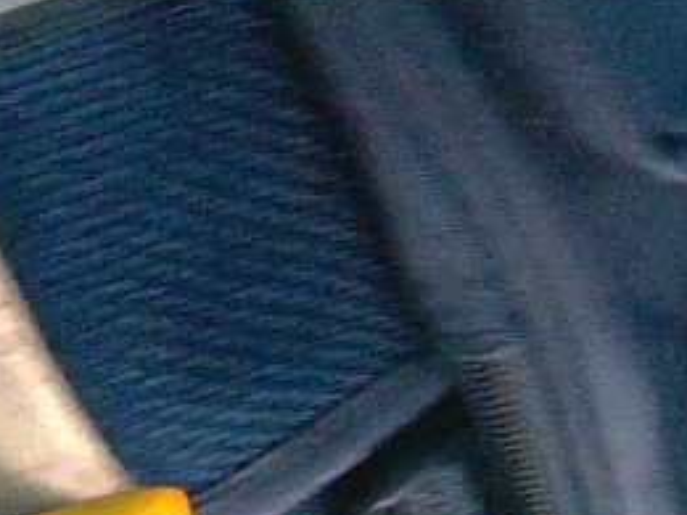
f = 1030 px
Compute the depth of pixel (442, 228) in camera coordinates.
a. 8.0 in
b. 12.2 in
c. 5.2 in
c
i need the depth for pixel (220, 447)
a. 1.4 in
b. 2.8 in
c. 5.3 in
c
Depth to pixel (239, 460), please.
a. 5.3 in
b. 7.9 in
a
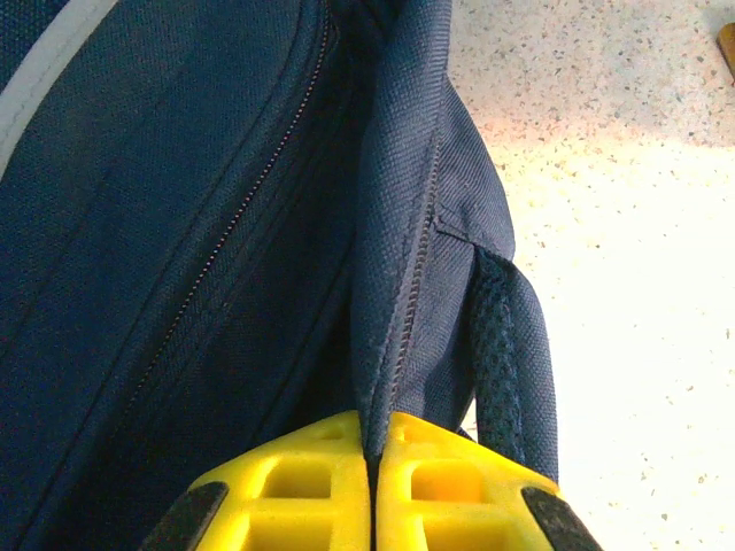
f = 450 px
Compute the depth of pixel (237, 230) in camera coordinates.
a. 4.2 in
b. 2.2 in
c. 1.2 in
a
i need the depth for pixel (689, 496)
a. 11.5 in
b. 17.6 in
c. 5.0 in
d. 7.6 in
d
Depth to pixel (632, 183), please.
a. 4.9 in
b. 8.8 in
b
